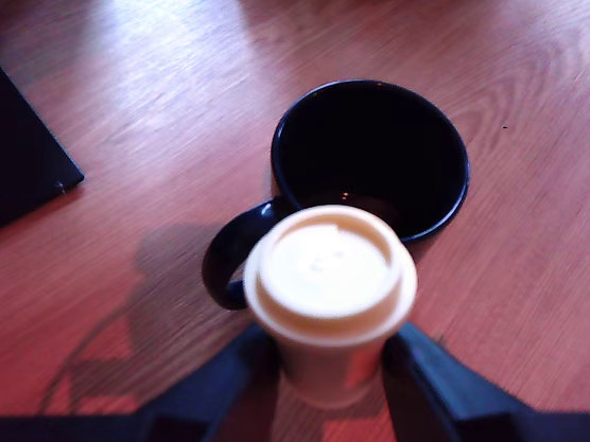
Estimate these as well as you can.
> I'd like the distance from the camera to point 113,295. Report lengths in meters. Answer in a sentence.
The z-distance from the camera to point 113,295 is 0.256 m.
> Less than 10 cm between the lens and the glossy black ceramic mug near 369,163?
no
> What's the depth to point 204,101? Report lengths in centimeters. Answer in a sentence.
From the viewpoint of this photo, point 204,101 is 32.2 cm away.
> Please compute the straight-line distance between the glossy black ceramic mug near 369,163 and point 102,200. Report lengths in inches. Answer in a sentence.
The vector from the glossy black ceramic mug near 369,163 to point 102,200 has a length of 6.1 in.
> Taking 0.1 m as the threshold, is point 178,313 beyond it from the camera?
yes
